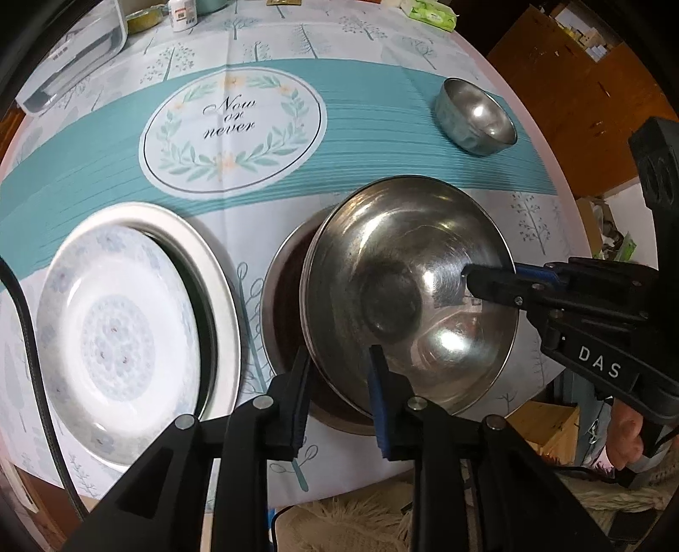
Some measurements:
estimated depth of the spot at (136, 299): 0.152 metres
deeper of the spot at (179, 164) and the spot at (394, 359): the spot at (179, 164)
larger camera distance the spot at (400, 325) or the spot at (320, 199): the spot at (320, 199)
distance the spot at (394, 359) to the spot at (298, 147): 0.200 metres
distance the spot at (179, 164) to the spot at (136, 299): 0.129 metres
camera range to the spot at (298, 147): 0.218 metres
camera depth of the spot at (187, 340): 0.150 metres
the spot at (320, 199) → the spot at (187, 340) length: 0.153 metres
